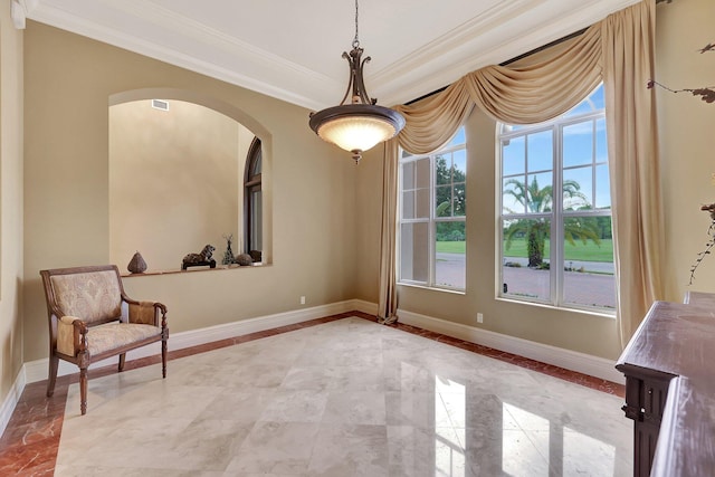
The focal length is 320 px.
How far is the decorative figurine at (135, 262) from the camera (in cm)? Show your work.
Edge pixels: (137, 251), (137, 274)
Real size ≈ 25.9 cm
Size in the image = 274 − 251 = 23 px
Distance from the camera = focal length × real size ÷ size in the image = 320 × 25.9 ÷ 23 = 360.3 cm
